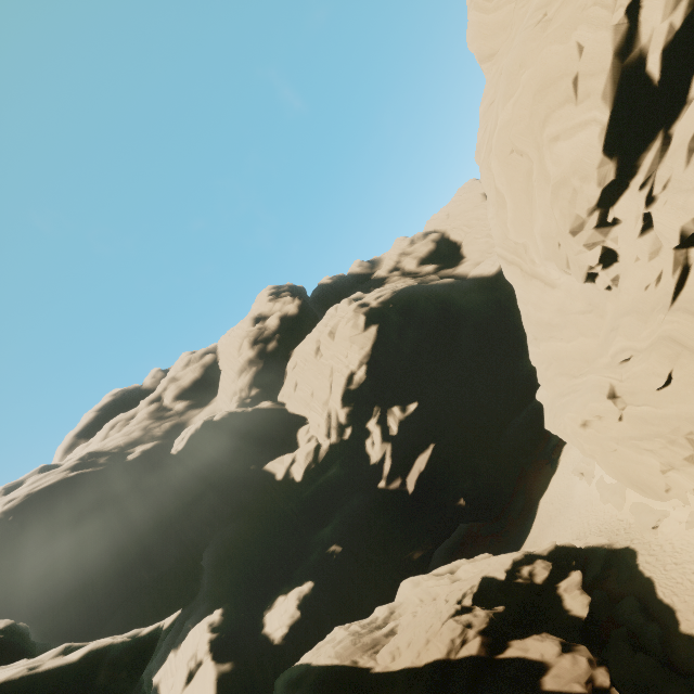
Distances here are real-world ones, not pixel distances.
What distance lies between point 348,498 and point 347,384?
16.0m

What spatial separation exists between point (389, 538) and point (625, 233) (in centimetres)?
3949

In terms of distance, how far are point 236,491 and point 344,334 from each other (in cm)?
2969

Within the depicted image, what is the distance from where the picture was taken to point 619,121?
48.7 ft

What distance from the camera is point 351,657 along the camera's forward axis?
16938 millimetres

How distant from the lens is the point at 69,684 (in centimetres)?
1157

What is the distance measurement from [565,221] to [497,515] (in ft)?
139

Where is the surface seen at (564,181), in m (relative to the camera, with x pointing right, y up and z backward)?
(10.69, 8.13, -17.06)

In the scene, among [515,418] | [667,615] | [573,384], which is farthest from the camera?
[515,418]

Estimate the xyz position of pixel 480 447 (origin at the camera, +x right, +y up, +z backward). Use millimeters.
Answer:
(18983, -14218, -49188)

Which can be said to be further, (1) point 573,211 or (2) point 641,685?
(1) point 573,211

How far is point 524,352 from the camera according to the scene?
185 feet

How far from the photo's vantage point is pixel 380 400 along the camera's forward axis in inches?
2037

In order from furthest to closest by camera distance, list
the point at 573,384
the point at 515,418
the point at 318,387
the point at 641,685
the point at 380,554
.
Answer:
the point at 318,387
the point at 515,418
the point at 380,554
the point at 573,384
the point at 641,685

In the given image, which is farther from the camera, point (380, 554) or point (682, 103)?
point (380, 554)

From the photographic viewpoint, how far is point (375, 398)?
52.0 m

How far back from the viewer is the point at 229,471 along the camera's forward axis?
189 feet

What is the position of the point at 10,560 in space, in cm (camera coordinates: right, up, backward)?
(-4885, -3091, -5034)

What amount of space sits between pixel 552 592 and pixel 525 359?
138 ft

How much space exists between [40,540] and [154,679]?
30.8 metres

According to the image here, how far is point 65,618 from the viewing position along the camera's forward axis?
47500 millimetres

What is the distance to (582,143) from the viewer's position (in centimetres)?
1560
